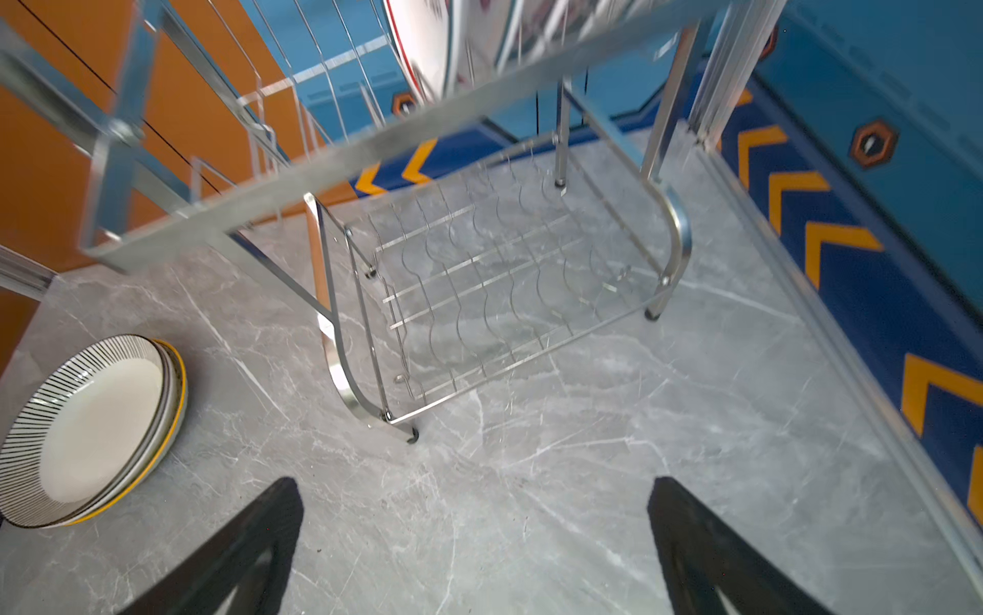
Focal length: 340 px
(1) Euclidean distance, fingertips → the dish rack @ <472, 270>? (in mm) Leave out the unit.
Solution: 398
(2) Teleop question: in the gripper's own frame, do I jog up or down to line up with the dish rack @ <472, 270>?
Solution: down
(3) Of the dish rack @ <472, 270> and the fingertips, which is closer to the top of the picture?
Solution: the dish rack @ <472, 270>
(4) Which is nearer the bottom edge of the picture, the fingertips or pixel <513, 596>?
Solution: pixel <513, 596>
